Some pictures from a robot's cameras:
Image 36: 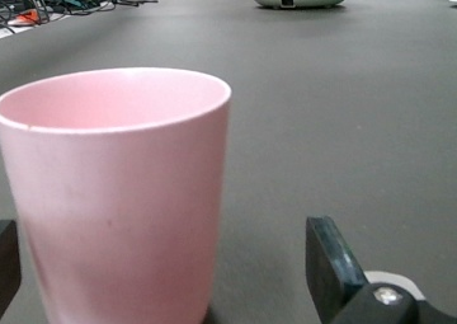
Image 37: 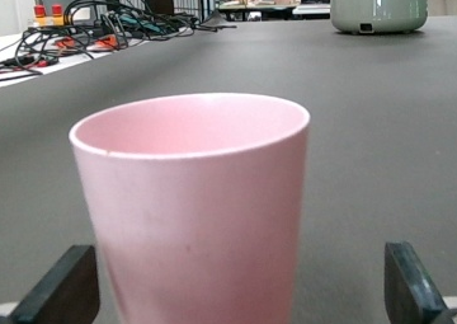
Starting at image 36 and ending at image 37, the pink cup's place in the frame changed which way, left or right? right
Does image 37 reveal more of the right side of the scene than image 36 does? no
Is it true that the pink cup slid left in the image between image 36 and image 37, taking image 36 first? no
